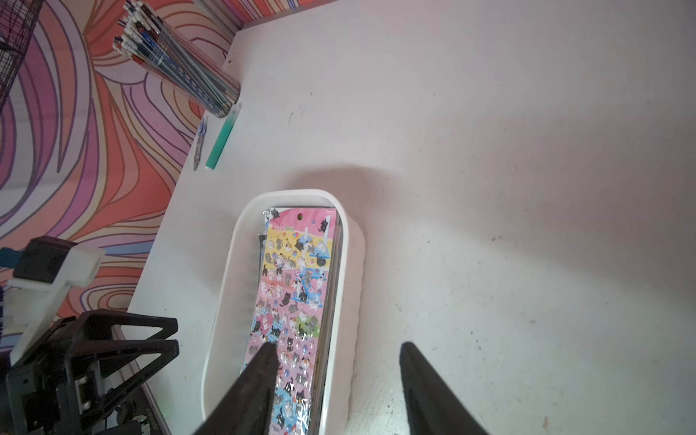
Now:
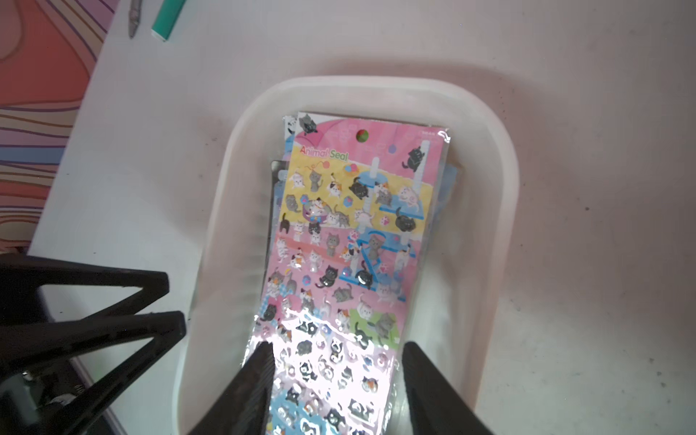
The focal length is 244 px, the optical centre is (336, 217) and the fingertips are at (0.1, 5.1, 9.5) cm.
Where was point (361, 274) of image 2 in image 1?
[301, 294]
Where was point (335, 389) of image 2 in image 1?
[289, 368]
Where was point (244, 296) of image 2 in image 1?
[245, 322]
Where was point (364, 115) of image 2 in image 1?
[301, 205]
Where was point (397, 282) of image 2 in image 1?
[318, 296]
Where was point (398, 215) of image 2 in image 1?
[318, 257]
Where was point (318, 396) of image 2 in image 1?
[281, 375]
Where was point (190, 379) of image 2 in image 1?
[209, 377]
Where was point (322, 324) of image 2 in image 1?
[283, 328]
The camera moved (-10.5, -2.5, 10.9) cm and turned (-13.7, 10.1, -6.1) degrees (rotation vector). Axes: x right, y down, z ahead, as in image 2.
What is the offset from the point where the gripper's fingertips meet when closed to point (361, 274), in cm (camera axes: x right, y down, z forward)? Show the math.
In image 1: (301, 294)
Lens distortion: small
Corrected for the turn = (301, 294) rotated by (13.7, -10.1, 6.1) degrees = (253, 229)
Shift in x = 253 − 361 = -108 px
Pixels from centre = 253 − 336 = -83 px
Depth = (focal length × move right − pixels from centre × move ahead) / shift = (244 × (-10.5) − (-83) × 10.9) / (-108) = (-2562 − (-904.7)) / (-108) = -1657.3 / (-108) = 15.3 cm
Right of the camera ≈ 1.6 cm
Down from the camera ≈ 3.4 cm
From the fingertips = (right, down, depth) − fingertips = (1.6, 3.4, 15.3) − (0.1, 5.1, 9.5) = (1.5, -1.7, 5.8) cm
Is that point where the fingertips would close? no
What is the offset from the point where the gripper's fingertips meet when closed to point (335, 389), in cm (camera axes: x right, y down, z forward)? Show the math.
In image 1: (289, 368)
Lens distortion: small
Corrected for the turn = (289, 368) rotated by (13.7, -10.1, 6.1) degrees = (238, 295)
Shift in x = 238 − 335 = -97 px
Pixels from centre = 238 − 336 = -98 px
Depth = (focal length × move right − pixels from centre × move ahead) / shift = (244 × (-10.5) − (-98) × 10.9) / (-97) = (-2562 − (-1068.2)) / (-97) = -1493.8 / (-97) = 15.4 cm
Right of the camera ≈ -0.1 cm
Down from the camera ≈ 10.2 cm
From the fingertips = (right, down, depth) − fingertips = (-0.1, 10.2, 15.4) − (0.1, 5.1, 9.5) = (-0.2, 5.1, 5.9) cm
Is that point where the fingertips would close? no
